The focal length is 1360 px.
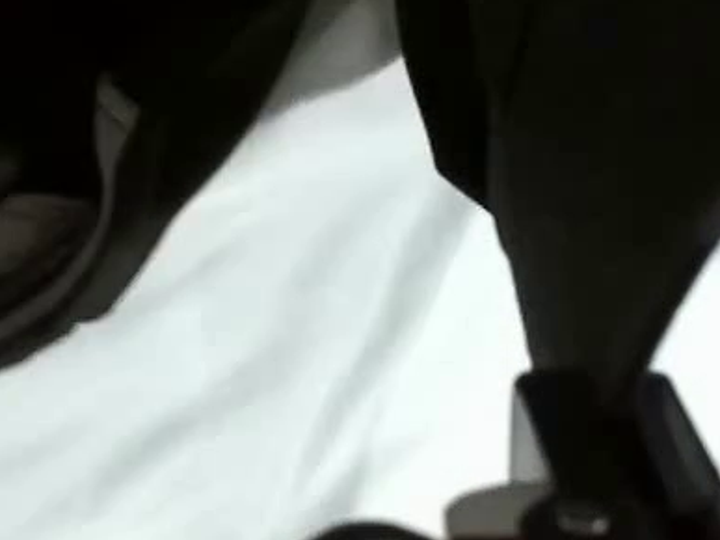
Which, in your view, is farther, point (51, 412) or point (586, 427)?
point (51, 412)

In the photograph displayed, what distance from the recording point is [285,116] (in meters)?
0.38

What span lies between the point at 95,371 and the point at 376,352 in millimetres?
95

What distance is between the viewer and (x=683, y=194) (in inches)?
5.53

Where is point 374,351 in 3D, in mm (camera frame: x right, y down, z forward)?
(5, 26, 430)

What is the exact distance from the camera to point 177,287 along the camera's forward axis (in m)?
0.38

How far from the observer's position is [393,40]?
1.260 ft

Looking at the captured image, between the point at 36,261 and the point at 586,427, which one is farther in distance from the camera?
the point at 36,261

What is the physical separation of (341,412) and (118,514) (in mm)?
78

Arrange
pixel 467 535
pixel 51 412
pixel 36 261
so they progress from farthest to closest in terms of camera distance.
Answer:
1. pixel 51 412
2. pixel 36 261
3. pixel 467 535

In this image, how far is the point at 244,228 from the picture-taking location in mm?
387

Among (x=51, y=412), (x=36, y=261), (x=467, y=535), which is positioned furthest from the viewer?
(x=51, y=412)

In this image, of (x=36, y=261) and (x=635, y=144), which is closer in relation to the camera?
(x=635, y=144)

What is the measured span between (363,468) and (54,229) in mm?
160

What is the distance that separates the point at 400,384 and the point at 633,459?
29.1cm

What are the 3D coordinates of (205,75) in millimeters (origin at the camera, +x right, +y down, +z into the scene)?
(-36, -45, 322)

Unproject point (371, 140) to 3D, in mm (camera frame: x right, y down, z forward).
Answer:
(3, -37, 400)

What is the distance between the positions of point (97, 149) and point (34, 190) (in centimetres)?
1.8

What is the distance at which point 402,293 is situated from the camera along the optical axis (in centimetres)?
42.7

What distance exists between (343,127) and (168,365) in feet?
0.28

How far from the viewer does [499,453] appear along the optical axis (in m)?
0.48

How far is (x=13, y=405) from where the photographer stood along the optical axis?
1.202 feet

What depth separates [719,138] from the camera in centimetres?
13.4
